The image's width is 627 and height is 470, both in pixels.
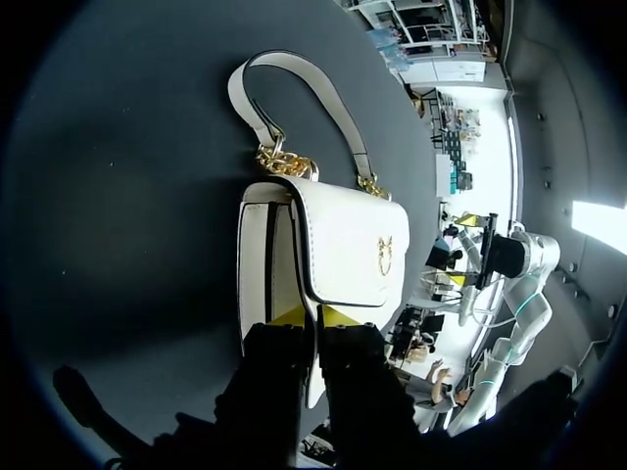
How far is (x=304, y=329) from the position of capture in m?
0.082

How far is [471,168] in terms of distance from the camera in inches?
151.66

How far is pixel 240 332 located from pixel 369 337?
0.298ft

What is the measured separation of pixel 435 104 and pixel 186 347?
576.6 centimetres

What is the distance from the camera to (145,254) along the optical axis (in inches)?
3.03

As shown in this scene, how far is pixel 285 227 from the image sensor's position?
0.102 m

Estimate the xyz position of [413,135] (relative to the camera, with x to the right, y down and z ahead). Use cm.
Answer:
(30.3, -29.4, 52.2)

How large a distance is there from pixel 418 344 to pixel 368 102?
5014mm

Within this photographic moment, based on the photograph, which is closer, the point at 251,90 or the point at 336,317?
the point at 336,317

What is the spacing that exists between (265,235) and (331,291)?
46mm

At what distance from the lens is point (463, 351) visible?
3.677m

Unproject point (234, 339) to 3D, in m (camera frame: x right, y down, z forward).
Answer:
(-0.055, 0.074, 0.124)

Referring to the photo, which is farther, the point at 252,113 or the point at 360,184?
the point at 360,184

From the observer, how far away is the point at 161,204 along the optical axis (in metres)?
0.082

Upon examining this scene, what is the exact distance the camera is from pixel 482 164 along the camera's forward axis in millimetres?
3662

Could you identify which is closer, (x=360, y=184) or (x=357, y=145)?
(x=357, y=145)

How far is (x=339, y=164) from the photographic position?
0.671 ft
